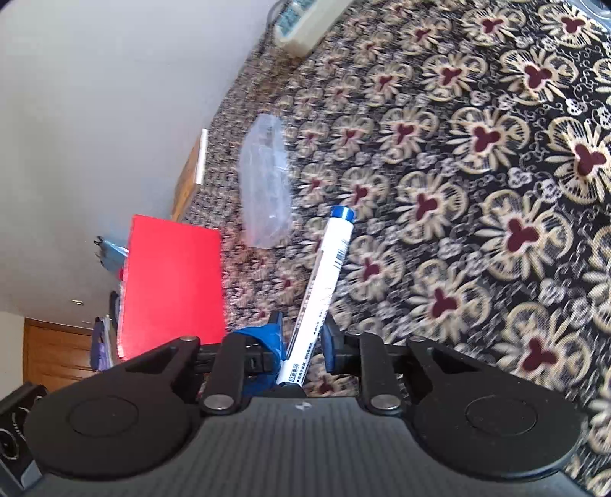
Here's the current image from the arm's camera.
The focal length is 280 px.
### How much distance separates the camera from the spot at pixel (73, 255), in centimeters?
around 100.3 centimeters

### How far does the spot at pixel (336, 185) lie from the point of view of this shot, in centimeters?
around 20.2 centimeters

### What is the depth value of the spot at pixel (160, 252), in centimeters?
around 32.9 centimeters

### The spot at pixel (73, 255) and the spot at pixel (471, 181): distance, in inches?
around 57.2 inches

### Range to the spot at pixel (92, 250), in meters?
around 1.001 meters

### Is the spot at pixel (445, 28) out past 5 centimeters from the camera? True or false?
true

